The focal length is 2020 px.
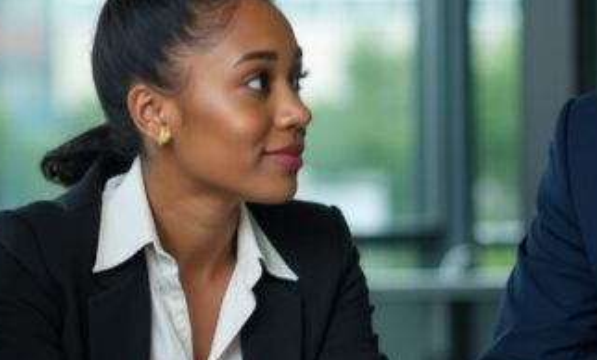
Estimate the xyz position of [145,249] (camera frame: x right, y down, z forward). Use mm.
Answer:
(-187, 85, 2460)

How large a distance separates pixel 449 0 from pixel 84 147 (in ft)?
18.2

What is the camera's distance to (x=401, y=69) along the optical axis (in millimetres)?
8173

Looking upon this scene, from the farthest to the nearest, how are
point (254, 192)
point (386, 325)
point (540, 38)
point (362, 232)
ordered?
point (362, 232), point (386, 325), point (540, 38), point (254, 192)

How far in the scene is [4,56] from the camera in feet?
23.5

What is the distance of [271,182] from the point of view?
8.04 ft

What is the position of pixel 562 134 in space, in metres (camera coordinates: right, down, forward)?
(0.35, -0.06, 2.71)

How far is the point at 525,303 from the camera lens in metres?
2.68

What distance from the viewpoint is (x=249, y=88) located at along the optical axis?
249 centimetres

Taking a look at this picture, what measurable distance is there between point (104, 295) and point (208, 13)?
38 cm

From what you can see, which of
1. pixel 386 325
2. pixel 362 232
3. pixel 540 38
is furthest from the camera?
pixel 362 232

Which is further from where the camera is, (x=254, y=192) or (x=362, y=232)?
(x=362, y=232)

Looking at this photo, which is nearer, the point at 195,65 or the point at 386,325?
the point at 195,65

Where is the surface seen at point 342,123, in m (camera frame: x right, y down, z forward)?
(0.18, -0.23, 8.18)

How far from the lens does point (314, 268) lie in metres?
2.53

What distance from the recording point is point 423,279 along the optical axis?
6784 millimetres

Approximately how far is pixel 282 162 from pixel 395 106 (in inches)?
227

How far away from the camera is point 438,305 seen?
6.47 m

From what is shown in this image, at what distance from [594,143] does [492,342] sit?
298mm

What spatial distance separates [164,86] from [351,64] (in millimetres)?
5668

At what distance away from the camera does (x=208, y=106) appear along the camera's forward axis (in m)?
2.49

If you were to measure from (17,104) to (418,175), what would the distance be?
182 cm

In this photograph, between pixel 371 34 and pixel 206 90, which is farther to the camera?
pixel 371 34
